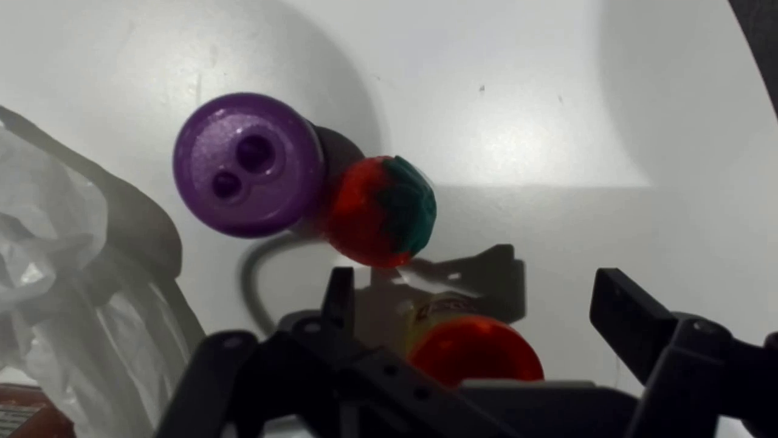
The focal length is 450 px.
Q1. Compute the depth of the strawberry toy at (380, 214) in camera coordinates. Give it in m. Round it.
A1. Somewhere near 0.15 metres.

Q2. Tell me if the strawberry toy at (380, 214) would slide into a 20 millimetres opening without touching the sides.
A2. no

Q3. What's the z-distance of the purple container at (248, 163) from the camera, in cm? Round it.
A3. Somewhere near 13 centimetres.

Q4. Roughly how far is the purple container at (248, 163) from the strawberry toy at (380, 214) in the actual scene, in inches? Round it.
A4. My estimate is 2 inches.

